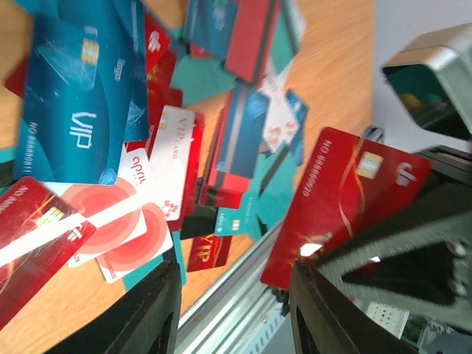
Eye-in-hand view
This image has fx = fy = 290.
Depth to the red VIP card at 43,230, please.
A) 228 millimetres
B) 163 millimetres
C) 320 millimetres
B

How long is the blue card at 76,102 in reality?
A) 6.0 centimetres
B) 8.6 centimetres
B

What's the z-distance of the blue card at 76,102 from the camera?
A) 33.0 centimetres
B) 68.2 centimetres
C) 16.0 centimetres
C

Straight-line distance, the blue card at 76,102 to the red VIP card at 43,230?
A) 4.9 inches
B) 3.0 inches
B

